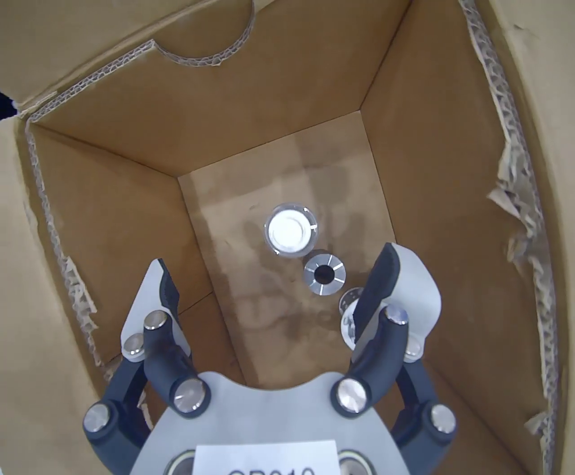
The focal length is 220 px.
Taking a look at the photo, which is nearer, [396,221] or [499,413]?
[499,413]

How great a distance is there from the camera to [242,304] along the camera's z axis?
0.870 ft

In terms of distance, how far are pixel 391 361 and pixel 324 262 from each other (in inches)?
5.52

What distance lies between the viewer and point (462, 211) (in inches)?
4.99

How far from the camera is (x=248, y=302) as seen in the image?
264 millimetres

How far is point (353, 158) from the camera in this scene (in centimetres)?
23.3

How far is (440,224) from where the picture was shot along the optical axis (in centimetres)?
15.4

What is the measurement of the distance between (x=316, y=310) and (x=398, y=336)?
0.192 m

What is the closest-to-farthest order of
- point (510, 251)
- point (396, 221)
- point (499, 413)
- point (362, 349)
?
point (362, 349)
point (510, 251)
point (499, 413)
point (396, 221)

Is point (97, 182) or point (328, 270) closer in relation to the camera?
point (97, 182)

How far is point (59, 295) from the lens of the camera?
108 mm

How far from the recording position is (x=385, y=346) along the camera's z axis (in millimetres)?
69

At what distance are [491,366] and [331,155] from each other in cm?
22.2

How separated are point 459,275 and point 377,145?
0.141 meters

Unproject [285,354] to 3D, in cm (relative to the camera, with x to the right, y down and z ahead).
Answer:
(0.5, 13.4, 26.5)

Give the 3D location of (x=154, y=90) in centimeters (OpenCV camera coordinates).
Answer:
(-7.5, -9.1, 12.0)

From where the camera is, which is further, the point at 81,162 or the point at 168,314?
the point at 81,162

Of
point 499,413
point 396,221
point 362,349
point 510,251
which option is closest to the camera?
point 362,349

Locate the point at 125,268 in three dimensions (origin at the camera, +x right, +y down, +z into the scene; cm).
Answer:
(-11.3, 1.8, 15.5)

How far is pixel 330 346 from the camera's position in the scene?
0.258 metres

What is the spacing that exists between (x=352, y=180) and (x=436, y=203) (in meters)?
0.100

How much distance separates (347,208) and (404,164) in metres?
0.076

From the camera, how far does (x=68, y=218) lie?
123 millimetres
